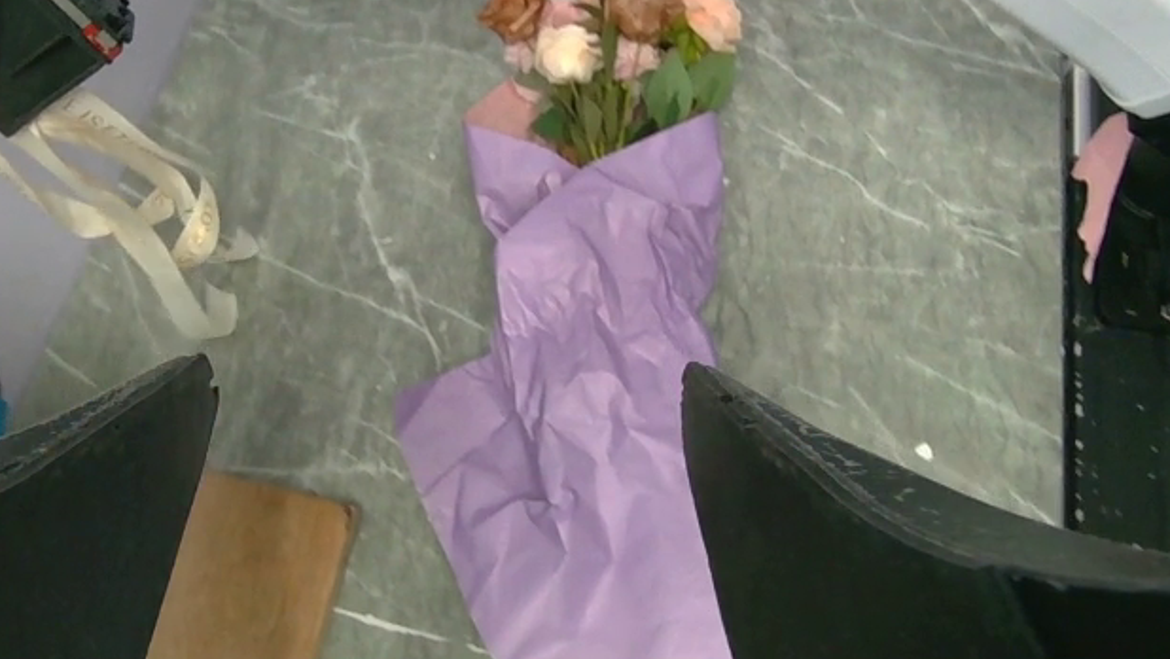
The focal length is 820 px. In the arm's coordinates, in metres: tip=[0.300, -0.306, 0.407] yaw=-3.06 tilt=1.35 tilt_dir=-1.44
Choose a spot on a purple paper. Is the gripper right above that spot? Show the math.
Purple paper: pixel (536, 430)
Spot straight below the gripper: (600, 579)
Offset right in the image ≈ -0.030 m
Offset up in the image ≈ 0.078 m
Image right, in the arm's axes = (cos(yaw), sin(yaw)) = (cos(-3.06), sin(-3.06)) = (-0.997, -0.082)
Image up, in the arm's axes = (-sin(yaw), cos(yaw)) = (0.082, -0.997)
Move = offset right × image right + offset up × image up = -0.030 × (-0.997, -0.082) + 0.078 × (0.082, -0.997) = (0.036, -0.075) m
Target = tip + move = (0.300, -0.306) + (0.036, -0.075) = (0.336, -0.381) m
Distance to move = √(0.036² + (-0.075)²) = 0.083 m
Lined up (within 0.02 m)? 0.083 ≥ 0.02, so no
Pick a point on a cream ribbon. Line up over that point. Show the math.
Cream ribbon: pixel (80, 122)
Spot straight below the gripper: (600, 579)
Offset right in the image ≈ -0.277 m
Offset up in the image ≈ 0.243 m
Image right, in the arm's axes = (cos(yaw), sin(yaw)) = (cos(-3.06), sin(-3.06)) = (-0.997, -0.082)
Image up, in the arm's axes = (-sin(yaw), cos(yaw)) = (0.082, -0.997)
Move = offset right × image right + offset up × image up = -0.277 × (-0.997, -0.082) + 0.243 × (0.082, -0.997) = (0.296, -0.220) m
Target = tip + move = (0.300, -0.306) + (0.296, -0.220) = (0.596, -0.526) m
Distance to move = √(0.296² + (-0.220)²) = 0.369 m
Lined up to begin with (within 0.02 m)? 0.369 ≥ 0.02, so no
